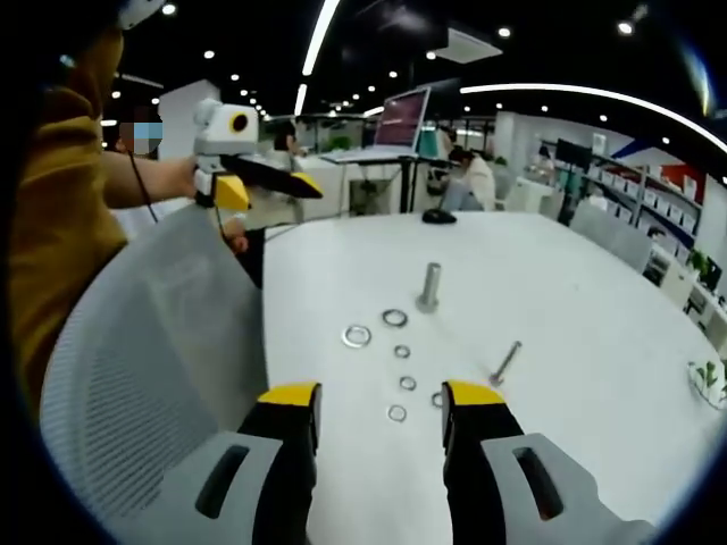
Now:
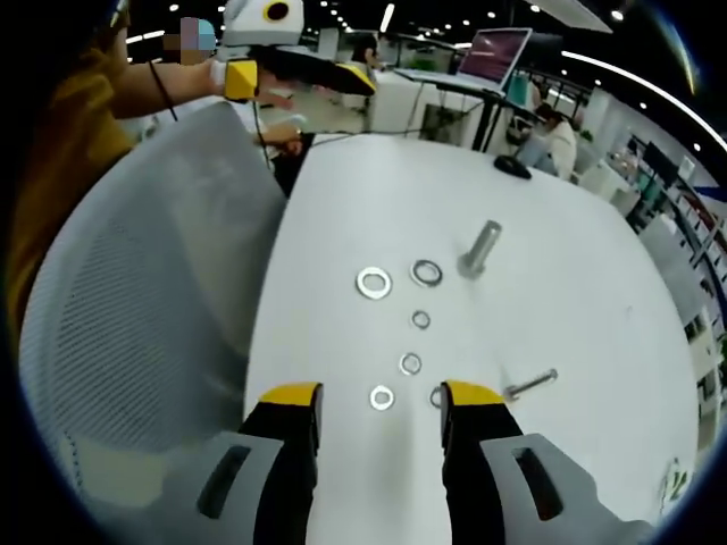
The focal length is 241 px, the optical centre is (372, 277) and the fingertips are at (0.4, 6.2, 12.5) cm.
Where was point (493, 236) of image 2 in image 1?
[436, 274]
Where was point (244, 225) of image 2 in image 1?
[225, 317]
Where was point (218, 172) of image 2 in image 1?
[202, 268]
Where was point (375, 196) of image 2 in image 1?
[334, 273]
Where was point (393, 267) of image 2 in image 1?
[367, 321]
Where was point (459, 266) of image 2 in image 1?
[418, 305]
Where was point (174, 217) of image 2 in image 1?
[165, 313]
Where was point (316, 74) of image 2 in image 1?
[274, 182]
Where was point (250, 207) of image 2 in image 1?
[227, 300]
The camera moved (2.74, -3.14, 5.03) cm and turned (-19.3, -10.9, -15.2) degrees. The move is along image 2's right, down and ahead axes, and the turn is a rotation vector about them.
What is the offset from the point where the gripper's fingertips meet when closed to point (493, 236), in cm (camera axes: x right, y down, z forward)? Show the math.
Match in image 1: (436, 274)
Lens distortion: too large to triangulate
Depth ≈ 20.7 cm
Right of the camera ≈ 11.5 cm
Down from the camera ≈ -3.9 cm
From the fingertips = (right, down, depth) − fingertips = (11.5, -3.9, 20.7) − (0.4, 6.2, 12.5) = (11.1, -10.1, 8.2) cm
Would closing now pinch that exact spot? no
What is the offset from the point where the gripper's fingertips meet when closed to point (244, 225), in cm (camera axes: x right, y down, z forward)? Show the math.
Match in image 1: (225, 317)
Lens distortion: too large to triangulate
Depth ≈ 24.7 cm
Right of the camera ≈ -14.8 cm
Down from the camera ≈ -6.1 cm
From the fingertips = (right, down, depth) − fingertips = (-14.8, -6.1, 24.7) − (0.4, 6.2, 12.5) = (-15.2, -12.3, 12.2) cm
Would closing now pinch that exact spot? no
